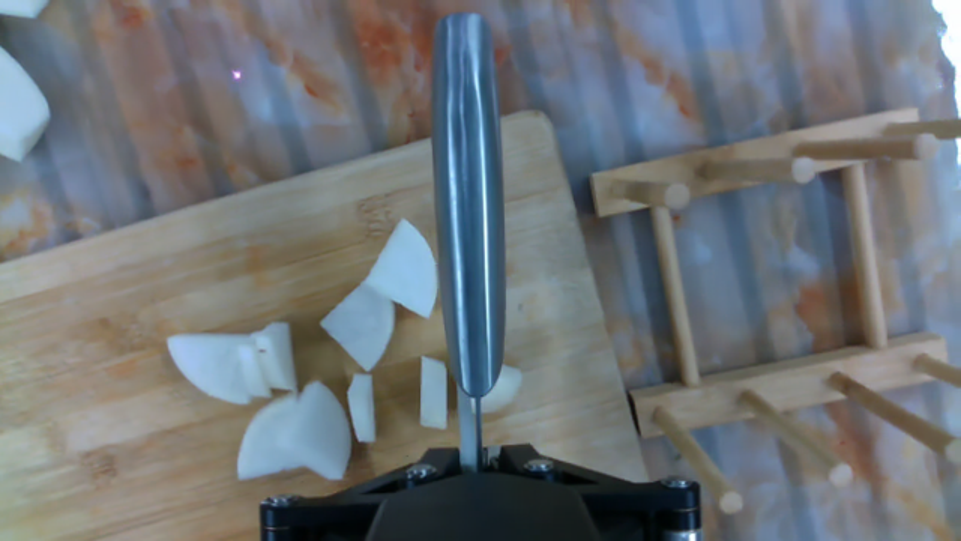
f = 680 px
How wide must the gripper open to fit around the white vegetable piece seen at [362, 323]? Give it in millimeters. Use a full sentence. Measured across, the white vegetable piece seen at [362, 323] comes to 31 millimetres.
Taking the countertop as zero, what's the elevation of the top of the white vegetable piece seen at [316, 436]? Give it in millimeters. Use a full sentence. The top of the white vegetable piece seen at [316, 436] is 31 millimetres above the countertop.
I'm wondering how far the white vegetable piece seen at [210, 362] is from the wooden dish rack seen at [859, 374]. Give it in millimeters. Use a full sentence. The segment joining the wooden dish rack seen at [859, 374] and the white vegetable piece seen at [210, 362] has a length of 310 millimetres.
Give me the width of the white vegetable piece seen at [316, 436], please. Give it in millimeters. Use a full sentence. The white vegetable piece seen at [316, 436] is approximately 30 millimetres in width.
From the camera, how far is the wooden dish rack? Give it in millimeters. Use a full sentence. The camera depth at the wooden dish rack is 333 millimetres.
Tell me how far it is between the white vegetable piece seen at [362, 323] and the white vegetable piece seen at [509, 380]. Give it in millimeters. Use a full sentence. In the real scene, the white vegetable piece seen at [362, 323] and the white vegetable piece seen at [509, 380] are separated by 76 millimetres, point to point.
